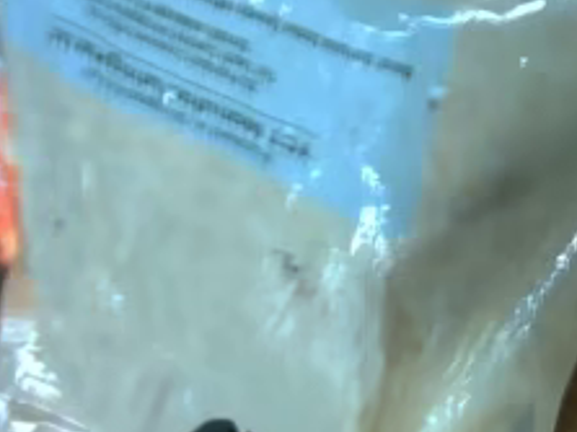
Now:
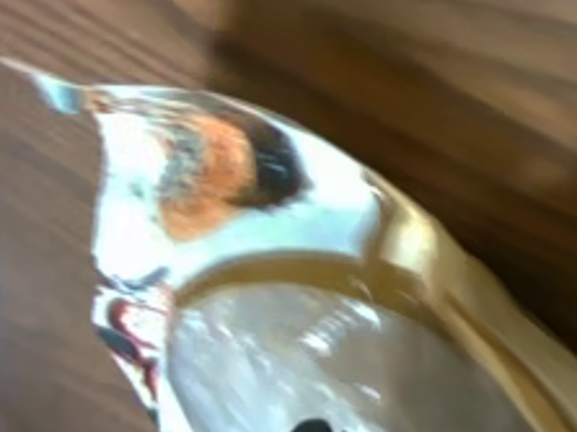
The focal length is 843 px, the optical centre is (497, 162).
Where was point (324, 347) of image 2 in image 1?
out of view
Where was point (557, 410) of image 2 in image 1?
out of view
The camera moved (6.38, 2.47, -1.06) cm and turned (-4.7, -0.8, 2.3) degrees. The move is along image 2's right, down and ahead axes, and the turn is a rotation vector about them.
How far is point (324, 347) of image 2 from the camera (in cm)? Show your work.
Same point in image 1: out of view, so can't triangulate
Depth ≈ 11.4 cm
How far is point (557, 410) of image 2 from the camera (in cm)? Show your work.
Same point in image 1: out of view, so can't triangulate
Depth ≈ 10.7 cm
